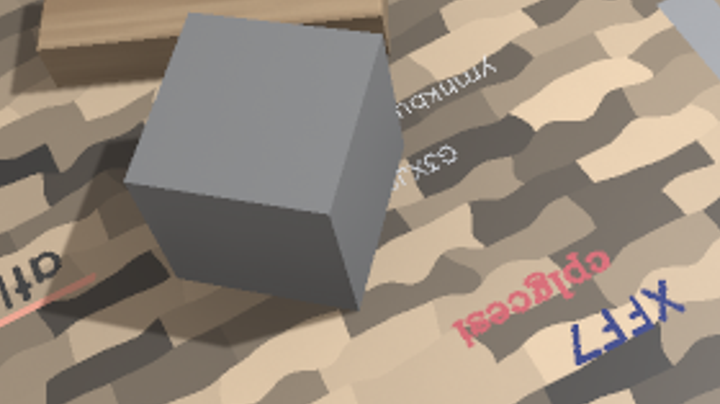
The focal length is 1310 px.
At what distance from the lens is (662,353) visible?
0.839 ft

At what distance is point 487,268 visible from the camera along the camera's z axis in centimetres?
27.0

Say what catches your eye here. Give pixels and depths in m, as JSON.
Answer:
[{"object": "block", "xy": [271, 158], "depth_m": 0.242}]

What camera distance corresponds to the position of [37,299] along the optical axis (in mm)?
280

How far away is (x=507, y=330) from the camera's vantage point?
0.860 ft

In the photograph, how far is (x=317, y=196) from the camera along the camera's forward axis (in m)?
0.24

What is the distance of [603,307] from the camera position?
0.860ft

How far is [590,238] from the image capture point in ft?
0.89

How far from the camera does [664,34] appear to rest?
29.3 cm
